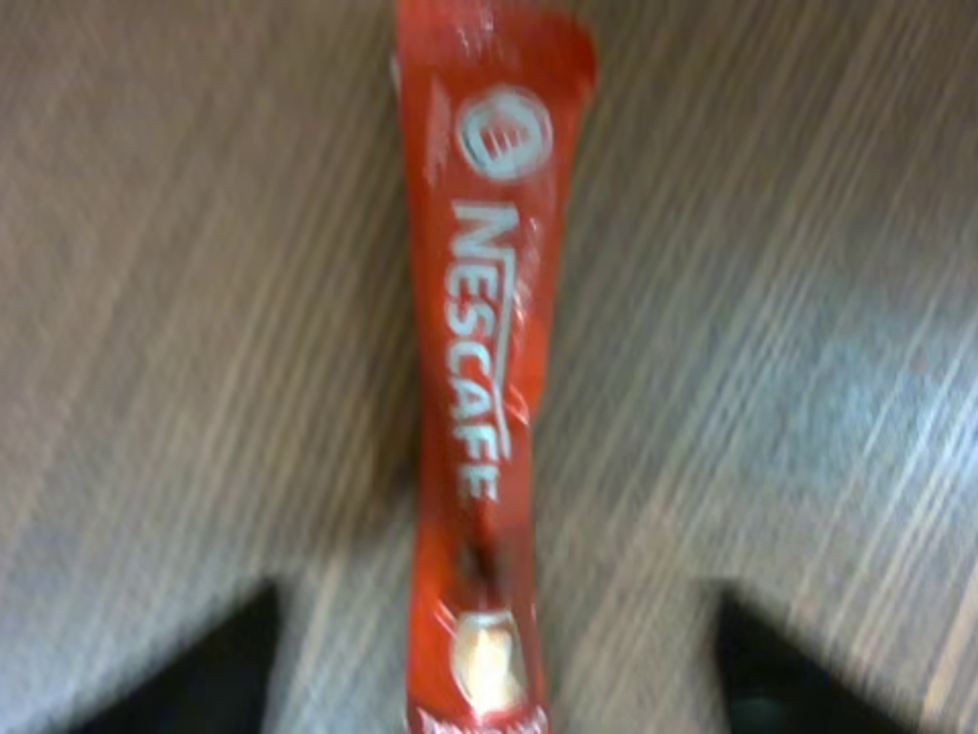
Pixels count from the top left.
Prompt: How far is the red wrapper at pixel [496, 58] from the end of the gripper fingers?
Response: About 8.2 centimeters.

